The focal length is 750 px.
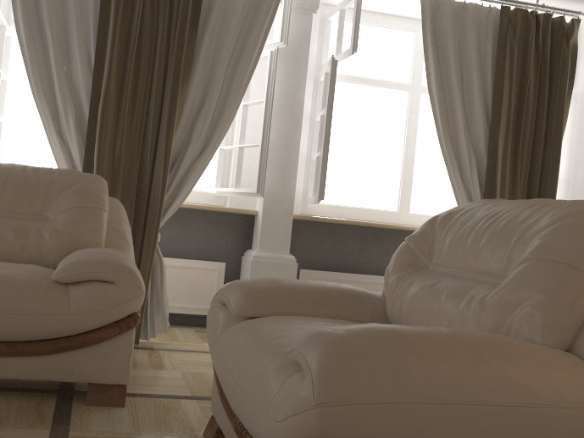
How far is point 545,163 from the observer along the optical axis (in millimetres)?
4718

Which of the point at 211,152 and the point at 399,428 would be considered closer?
the point at 399,428

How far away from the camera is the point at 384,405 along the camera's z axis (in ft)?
4.62

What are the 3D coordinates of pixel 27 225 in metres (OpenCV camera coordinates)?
(-1.15, 0.03, 3.22)

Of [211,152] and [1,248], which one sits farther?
[211,152]

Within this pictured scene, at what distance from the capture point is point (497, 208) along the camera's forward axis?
2236 mm

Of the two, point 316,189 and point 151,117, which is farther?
point 316,189

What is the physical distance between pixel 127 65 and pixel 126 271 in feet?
5.36

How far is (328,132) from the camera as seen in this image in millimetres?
4605

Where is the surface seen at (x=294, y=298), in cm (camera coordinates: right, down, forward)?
(1, 25, 238)

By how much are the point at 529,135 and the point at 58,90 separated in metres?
2.83

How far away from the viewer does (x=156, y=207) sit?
407 cm

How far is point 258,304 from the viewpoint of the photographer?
91.8 inches

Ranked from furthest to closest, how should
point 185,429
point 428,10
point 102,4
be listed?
point 428,10 > point 102,4 > point 185,429

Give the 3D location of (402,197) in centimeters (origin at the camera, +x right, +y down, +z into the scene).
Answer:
(79, -15, 545)

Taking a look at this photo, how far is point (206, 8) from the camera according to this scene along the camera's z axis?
4.23 metres

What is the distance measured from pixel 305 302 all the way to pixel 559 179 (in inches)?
127

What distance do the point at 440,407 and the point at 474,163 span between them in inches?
133

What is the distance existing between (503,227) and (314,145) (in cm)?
323

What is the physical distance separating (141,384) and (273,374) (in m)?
1.64

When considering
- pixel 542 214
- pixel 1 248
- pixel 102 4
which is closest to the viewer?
pixel 542 214

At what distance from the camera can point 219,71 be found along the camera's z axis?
13.9ft

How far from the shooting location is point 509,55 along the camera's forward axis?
4.60 meters
